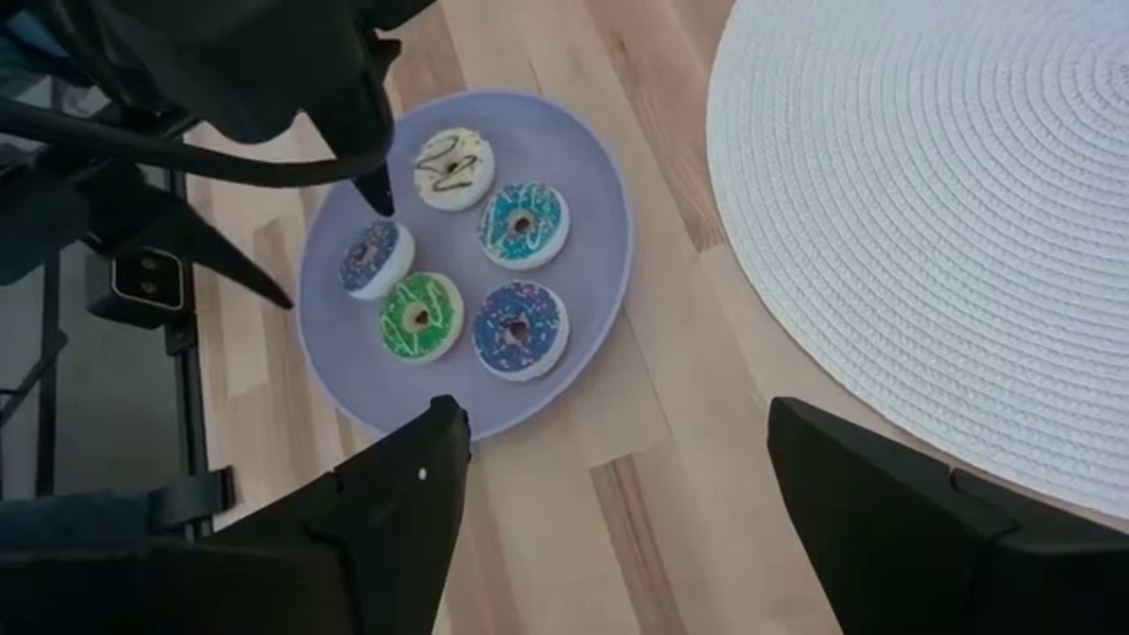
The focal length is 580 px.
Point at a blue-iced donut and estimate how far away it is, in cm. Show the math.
Position in the image: (523, 316)
Edge pixels: (499, 374), (543, 287)
Span in pixels = √((543 - 499)² + (374 - 287)²) = 97 px
Physical span ≈ 4.7 cm
Distance = focal length · physical span / span in pixels = 580 · 4.7 / 97 = 28.1 cm
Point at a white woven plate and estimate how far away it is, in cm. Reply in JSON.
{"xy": [919, 117], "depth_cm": 26.4}
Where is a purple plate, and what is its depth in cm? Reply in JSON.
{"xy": [551, 150], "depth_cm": 31.5}
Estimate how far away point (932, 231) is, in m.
0.249
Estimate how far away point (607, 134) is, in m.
0.317
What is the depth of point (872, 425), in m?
0.237
